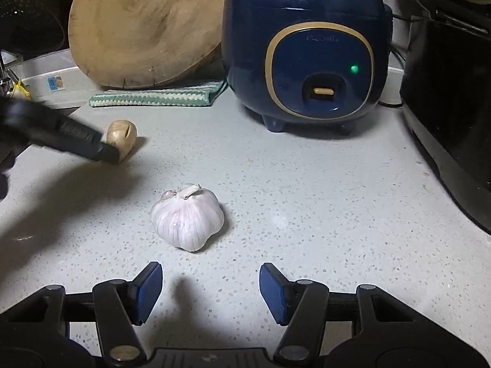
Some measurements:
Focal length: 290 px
Please work out how wide the white garlic bulb is. Answer in inches. Return JSON. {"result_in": 1.9}
camera to the white garlic bulb distance pls
Answer in inches. Return JSON. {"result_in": 7.6}
